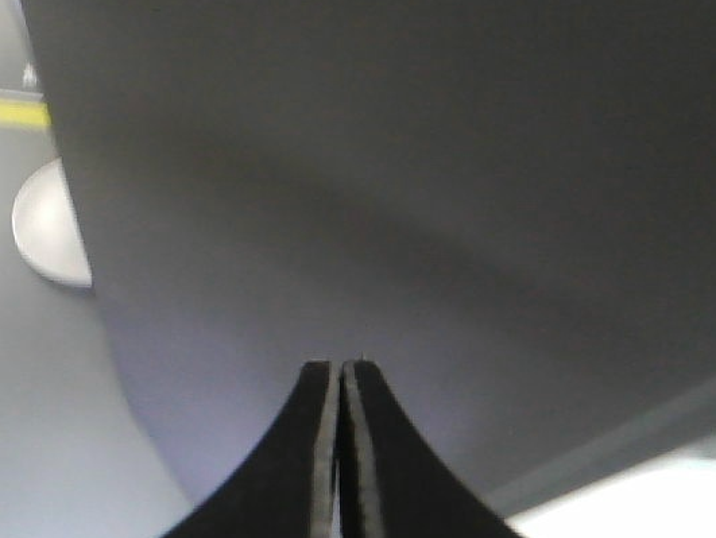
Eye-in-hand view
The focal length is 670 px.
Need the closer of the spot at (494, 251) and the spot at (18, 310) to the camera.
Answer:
I'd say the spot at (494, 251).
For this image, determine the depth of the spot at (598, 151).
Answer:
Roughly 0.210 metres.
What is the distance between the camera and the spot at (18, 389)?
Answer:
Its depth is about 1.088 metres.
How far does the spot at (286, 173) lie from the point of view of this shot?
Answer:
Around 0.334 metres.
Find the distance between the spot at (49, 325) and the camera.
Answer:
About 1.146 metres from the camera.
